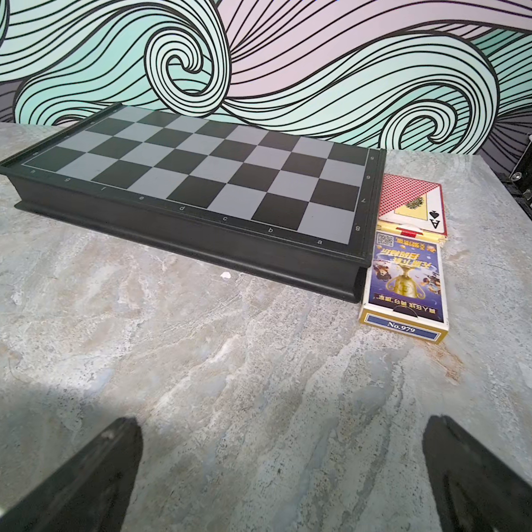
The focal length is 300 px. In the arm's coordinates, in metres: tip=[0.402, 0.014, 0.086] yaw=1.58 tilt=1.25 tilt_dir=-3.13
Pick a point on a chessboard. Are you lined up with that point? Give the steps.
Chessboard: pixel (209, 180)
Going straight down, the gripper lands at: (274, 490)
Offset right in the picture ≈ -0.066 m
Offset up in the picture ≈ 0.216 m
Picture right, in the arm's axes = (cos(yaw), sin(yaw)) = (cos(1.58), sin(1.58)) = (-0.009, 1.000)
Picture up, in the arm's axes = (-sin(yaw), cos(yaw)) = (-1.000, -0.009)
Move = offset right · picture right + offset up · picture up = -0.066 · (-0.009, 1.000) + 0.216 · (-1.000, -0.009) = (-0.215, -0.068) m
New position = tip + move = (0.402, 0.014) + (-0.215, -0.068) = (0.187, -0.054) m
Length of the move = √((-0.215)² + (-0.068)²) = 0.225 m
Lined up (within 0.02 m)? 0.225 ≥ 0.02, so no
